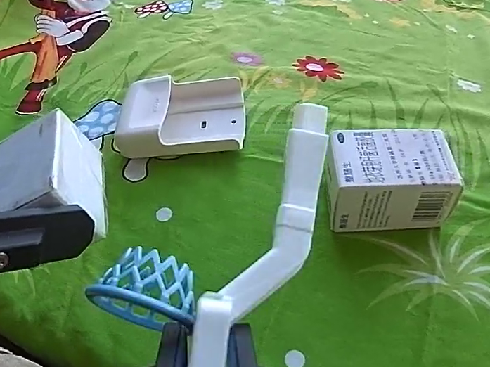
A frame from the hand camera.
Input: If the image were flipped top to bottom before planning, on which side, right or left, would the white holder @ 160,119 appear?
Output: left
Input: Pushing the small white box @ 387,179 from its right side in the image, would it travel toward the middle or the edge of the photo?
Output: the middle
